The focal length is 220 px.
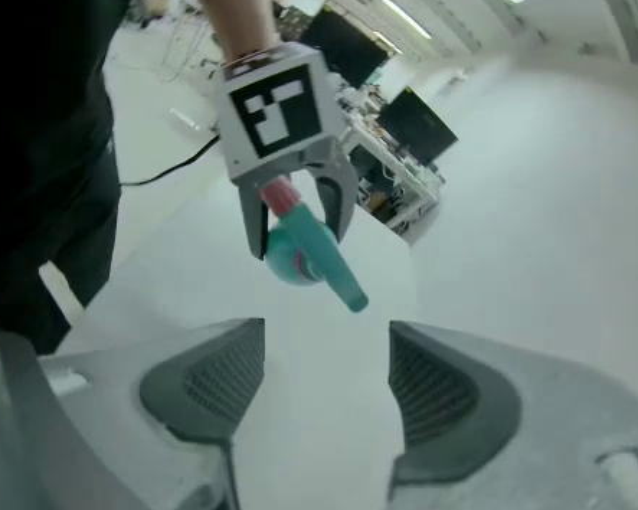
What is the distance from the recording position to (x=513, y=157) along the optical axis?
111.8cm

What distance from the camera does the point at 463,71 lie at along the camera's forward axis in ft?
6.07

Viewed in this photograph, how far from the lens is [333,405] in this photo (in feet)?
1.00

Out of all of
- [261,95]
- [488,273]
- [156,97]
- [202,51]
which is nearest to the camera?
[261,95]

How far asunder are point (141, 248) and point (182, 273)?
0.07 m

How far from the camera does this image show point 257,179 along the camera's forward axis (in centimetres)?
17.6

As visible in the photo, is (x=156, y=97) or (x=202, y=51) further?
(x=202, y=51)

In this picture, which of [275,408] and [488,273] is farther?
[488,273]

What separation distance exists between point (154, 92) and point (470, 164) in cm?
276.2

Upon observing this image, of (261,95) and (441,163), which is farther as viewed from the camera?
(441,163)

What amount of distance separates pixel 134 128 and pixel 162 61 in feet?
3.98

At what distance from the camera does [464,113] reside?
179.9 centimetres

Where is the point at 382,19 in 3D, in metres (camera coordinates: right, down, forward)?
(1.241, -4.553, 2.638)

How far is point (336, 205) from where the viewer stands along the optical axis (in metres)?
0.23

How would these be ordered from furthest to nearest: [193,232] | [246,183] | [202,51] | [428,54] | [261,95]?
[428,54] > [202,51] > [193,232] > [246,183] > [261,95]

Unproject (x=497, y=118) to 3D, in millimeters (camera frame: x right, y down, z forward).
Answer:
(1621, -1154, 1350)

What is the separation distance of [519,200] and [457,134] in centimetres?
127.1

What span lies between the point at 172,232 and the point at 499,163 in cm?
192.7

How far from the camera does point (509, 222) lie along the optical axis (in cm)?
102.9

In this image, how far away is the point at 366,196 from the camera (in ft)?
7.49

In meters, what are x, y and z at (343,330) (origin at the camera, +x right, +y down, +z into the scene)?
(0.043, 0.137, 0.391)

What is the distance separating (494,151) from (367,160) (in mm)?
1084

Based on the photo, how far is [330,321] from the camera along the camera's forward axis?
38.6 cm
